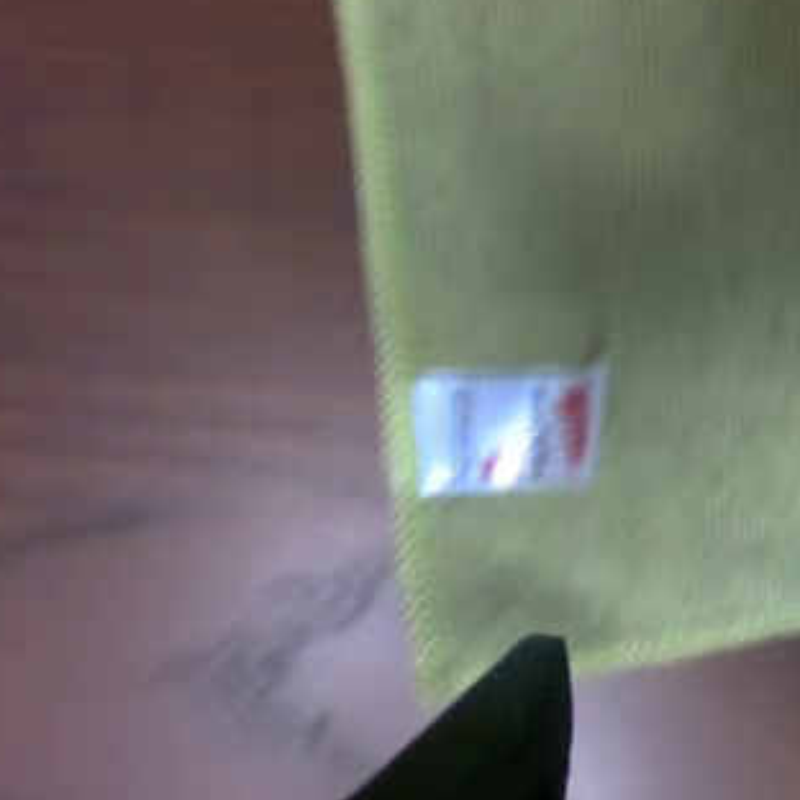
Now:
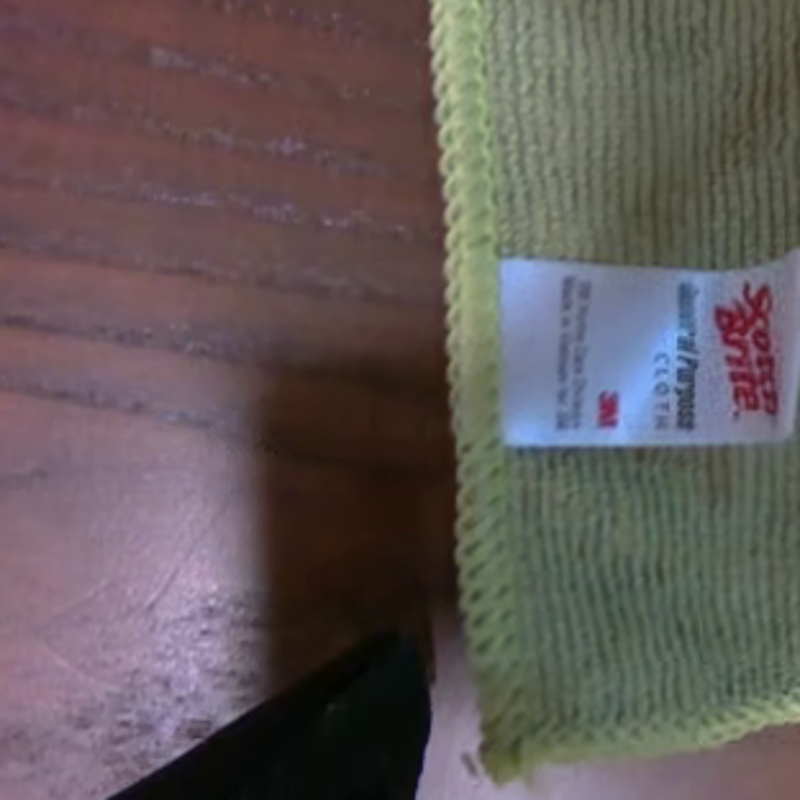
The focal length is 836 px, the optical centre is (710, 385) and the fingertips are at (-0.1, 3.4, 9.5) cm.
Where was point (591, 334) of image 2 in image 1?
[472, 425]
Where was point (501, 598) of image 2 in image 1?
[419, 592]
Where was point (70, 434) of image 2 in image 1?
[185, 481]
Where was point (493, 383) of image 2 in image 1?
[412, 459]
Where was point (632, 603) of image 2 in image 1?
[508, 592]
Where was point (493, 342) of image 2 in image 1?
[410, 434]
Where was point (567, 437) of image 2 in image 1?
[460, 490]
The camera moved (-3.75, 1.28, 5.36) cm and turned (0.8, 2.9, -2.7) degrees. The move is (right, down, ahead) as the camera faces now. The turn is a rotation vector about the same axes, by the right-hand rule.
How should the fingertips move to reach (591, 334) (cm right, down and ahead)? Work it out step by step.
Match in image 1: (472, 425)
Lens distortion: small
Corrected for the turn = (472, 425) rotated by (-0.8, -2.9, 2.7) degrees = (423, 425)
Disparity in x = 423 − 591 = -168 px
Pixels from centre = 423 − 710 = -287 px
Depth = (focal length × move right − pixels from centre × move ahead) ÷ disparity = (836 × (-3.75) − (-287) × 5.36) ÷ (-168) = (-3135 − (-1538.32)) ÷ (-168) = -1596.68 ÷ (-168) = 9.5 cm
Right of the camera = (x − centre x) × depth ÷ focal length = (591 − 710) × 9.5 ÷ 836 = -1.4 cm
Down from the camera = (y − centre y) × depth ÷ focal length = (334 − 385) × 9.5 ÷ 836 = -0.6 cm
From the fingertips = (right, down, depth) − fingertips = (-1.4, -0.6, 9.5) − (-0.1, 3.4, 9.5) = (-1.3, -4.0, 0.0) cm
Would closing now pinch that exact spot? no
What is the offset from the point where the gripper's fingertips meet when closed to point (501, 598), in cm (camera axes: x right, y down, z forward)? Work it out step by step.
Match in image 1: (419, 592)
Lens distortion: small
Corrected for the turn = (419, 592) rotated by (-0.8, -2.9, 2.7) degrees = (360, 593)
Disparity in x = 360 − 501 = -141 px
Pixels from centre = 360 − 710 = -350 px
Depth = (focal length × move right − pixels from centre × move ahead) ÷ disparity = (836 × (-3.75) − (-350) × 5.36) ÷ (-141) = (-3135 − (-1876)) ÷ (-141) = -1259 ÷ (-141) = 8.9 cm
Right of the camera = (x − centre x) × depth ÷ focal length = (501 − 710) × 8.9 ÷ 836 = -2.2 cm
Down from the camera = (y − centre y) × depth ÷ focal length = (598 − 385) × 8.9 ÷ 836 = 2.3 cm
From the fingertips = (right, down, depth) − fingertips = (-2.2, 2.3, 8.9) − (-0.1, 3.4, 9.5) = (-2.1, -1.1, -0.6) cm
Would closing now pinch that exact spot? maybe
